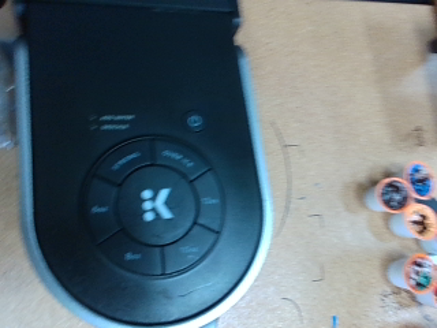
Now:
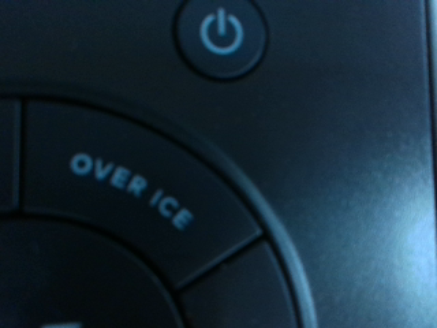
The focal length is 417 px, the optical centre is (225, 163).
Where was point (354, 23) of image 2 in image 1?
[229, 116]
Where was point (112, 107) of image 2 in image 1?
[171, 139]
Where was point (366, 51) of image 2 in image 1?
[232, 122]
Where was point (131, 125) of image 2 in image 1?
[176, 143]
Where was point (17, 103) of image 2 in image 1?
[150, 140]
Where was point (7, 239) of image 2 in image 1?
[150, 170]
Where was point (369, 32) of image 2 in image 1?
[233, 117]
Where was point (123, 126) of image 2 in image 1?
[174, 144]
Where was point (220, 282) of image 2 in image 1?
[200, 179]
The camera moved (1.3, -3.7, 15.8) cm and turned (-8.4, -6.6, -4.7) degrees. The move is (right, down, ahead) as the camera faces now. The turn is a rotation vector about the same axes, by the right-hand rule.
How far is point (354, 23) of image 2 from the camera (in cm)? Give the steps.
Same point in image 1: (229, 116)
Lens distortion: small
Corrected for the turn = (229, 116) rotated by (8.4, 6.6, 4.7) degrees = (285, 54)
Shift in x = 285 − 354 = -69 px
Pixels from centre = 285 − 225 = 60 px
Depth = (focal length × move right − pixels from centre × move ahead) ÷ shift = (417 × 1.3 − 60 × 15.8) ÷ (-69) = (542.1 − 948) ÷ (-69) = -405.9 ÷ (-69) = 5.9 cm
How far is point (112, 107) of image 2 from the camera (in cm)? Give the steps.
Same point in image 1: (171, 139)
Lens distortion: small
Corrected for the turn = (171, 139) rotated by (8.4, 6.6, 4.7) degrees = (223, 75)
Shift in x = 223 − 112 = 111 px
Pixels from centre = 223 − 225 = -2 px
Depth = (focal length × move right − pixels from centre × move ahead) ÷ shift = (417 × 1.3 − (-2) × 15.8) ÷ 111 = (542.1 − (-31.6)) ÷ 111 = 573.7 ÷ 111 = 5.2 cm
